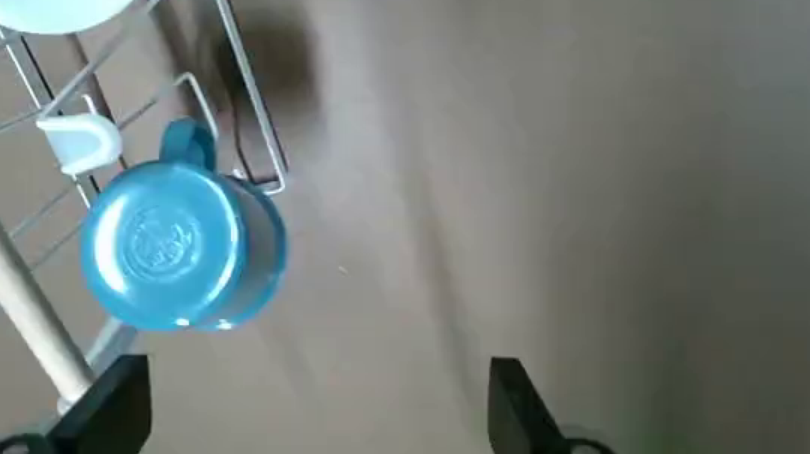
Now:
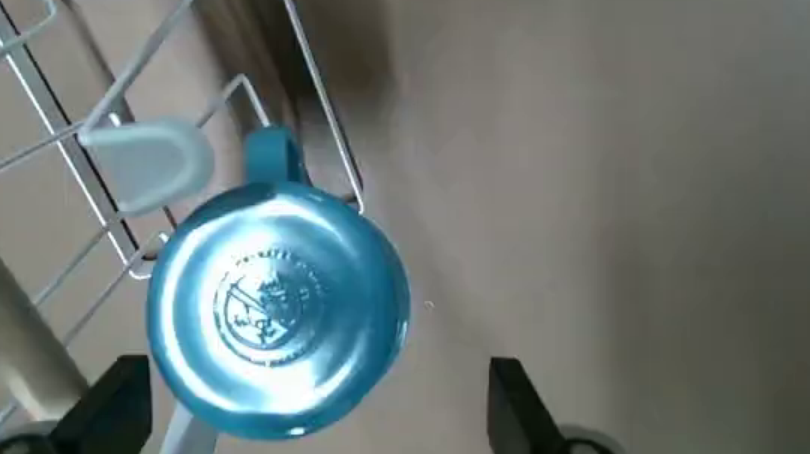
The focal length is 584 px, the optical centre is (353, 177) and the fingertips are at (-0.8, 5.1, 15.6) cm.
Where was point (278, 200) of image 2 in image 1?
[174, 173]
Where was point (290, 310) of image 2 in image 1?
[179, 246]
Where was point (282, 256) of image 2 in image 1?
[175, 211]
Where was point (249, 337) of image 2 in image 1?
[146, 265]
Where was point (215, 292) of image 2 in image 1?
[124, 231]
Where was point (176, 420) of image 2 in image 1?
[109, 325]
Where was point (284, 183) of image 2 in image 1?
[181, 162]
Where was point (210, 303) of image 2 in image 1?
[121, 238]
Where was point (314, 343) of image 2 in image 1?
[194, 269]
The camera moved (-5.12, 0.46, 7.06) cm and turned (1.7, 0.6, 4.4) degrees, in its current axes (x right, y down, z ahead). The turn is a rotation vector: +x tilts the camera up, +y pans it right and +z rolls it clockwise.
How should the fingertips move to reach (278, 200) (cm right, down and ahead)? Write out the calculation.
Match in image 1: (174, 173)
Lens distortion: small
With the camera's turn undone = (174, 173) rotated by (-1.7, -0.6, -4.4) degrees = (168, 204)
Parallax in x = 168 - 278 = -110 px
Pixels from centre = 168 - 353 = -185 px
Depth = (focal length · move right - pixels from centre · move ahead) / parallax = (584 · (-5.12) - (-185) · 7.06) / (-110) = (-2990.08 - (-1306.1)) / (-110) = -1683.98 / (-110) = 15.3 cm
Right of the camera = (x - centre x) · depth / focal length = (278 - 353) · 15.3 / 584 = -2.0 cm
Down from the camera = (y - centre y) · depth / focal length = (200 - 177) · 15.3 / 584 = 0.6 cm
From the fingertips = (right, down, depth) - fingertips = (-2.0, 0.6, 15.3) - (-0.8, 5.1, 15.6) = (-1.2, -4.5, -0.3) cm
Is that point where the fingertips would close? no
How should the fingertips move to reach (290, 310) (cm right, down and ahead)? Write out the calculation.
Match in image 1: (179, 246)
Lens distortion: small
With the camera's turn undone = (179, 246) rotated by (-1.7, -0.6, -4.4) degrees = (178, 277)
Parallax in x = 178 - 290 = -112 px
Pixels from centre = 178 - 353 = -175 px
Depth = (focal length · move right - pixels from centre · move ahead) / parallax = (584 · (-5.12) - (-175) · 7.06) / (-112) = (-2990.08 - (-1235.5)) / (-112) = -1754.58 / (-112) = 15.7 cm
Right of the camera = (x - centre x) · depth / focal length = (290 - 353) · 15.7 / 584 = -1.7 cm
Down from the camera = (y - centre y) · depth / focal length = (310 - 177) · 15.7 / 584 = 3.6 cm
From the fingertips = (right, down, depth) - fingertips = (-1.7, 3.6, 15.7) - (-0.8, 5.1, 15.6) = (-0.9, -1.5, 0.1) cm
Is that point where the fingertips would close? maybe
